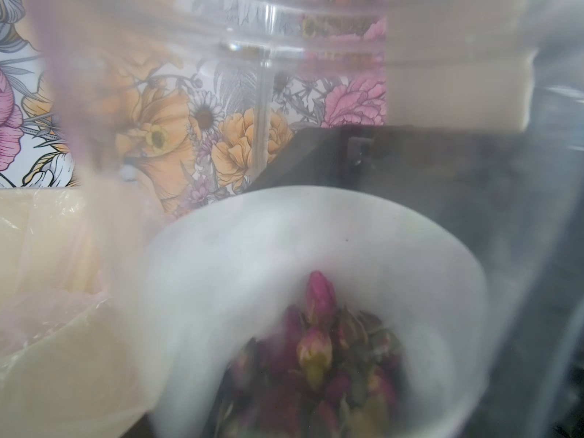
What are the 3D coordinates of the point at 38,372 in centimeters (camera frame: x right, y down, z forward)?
(-11.1, 6.3, 11.6)

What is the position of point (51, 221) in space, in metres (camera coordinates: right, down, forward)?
(-0.238, 0.002, 0.258)

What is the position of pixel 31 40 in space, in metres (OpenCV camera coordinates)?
(-0.392, -0.253, 0.386)

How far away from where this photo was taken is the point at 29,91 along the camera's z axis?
0.40 m

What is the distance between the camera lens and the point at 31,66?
395 mm

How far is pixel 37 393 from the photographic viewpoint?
116 millimetres

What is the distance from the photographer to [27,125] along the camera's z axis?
41.3 centimetres

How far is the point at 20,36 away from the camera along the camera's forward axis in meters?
0.38

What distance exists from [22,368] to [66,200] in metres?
0.20

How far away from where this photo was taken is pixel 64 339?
4.90 inches

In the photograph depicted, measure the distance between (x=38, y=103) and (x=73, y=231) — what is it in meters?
0.30

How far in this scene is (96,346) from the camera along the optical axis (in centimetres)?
13.4

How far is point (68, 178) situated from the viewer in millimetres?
477

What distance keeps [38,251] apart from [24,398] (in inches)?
8.28

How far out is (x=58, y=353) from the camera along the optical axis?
12.2 cm
